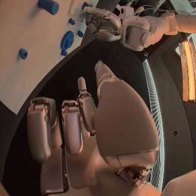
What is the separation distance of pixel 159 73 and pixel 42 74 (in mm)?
2356

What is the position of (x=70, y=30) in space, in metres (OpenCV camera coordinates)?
(-0.098, -0.189, 0.200)

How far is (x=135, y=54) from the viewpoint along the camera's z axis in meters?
2.053

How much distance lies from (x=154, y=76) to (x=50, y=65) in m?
2.322

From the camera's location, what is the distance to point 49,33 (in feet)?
0.410

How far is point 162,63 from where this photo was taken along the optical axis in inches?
58.49

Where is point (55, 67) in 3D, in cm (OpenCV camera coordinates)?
(-18.9, -10.5, 27.6)

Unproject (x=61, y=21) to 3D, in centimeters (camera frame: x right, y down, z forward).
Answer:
(-9.8, -16.1, 13.3)

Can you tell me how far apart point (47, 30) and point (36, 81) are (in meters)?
0.136

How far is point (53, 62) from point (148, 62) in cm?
277.4

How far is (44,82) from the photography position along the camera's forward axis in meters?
0.250

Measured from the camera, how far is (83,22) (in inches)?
9.02

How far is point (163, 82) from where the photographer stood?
1310 mm

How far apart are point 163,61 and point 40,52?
8.471 ft

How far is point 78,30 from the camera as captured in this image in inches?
9.67

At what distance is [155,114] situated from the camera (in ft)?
4.201

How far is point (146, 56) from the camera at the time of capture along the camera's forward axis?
6.771ft
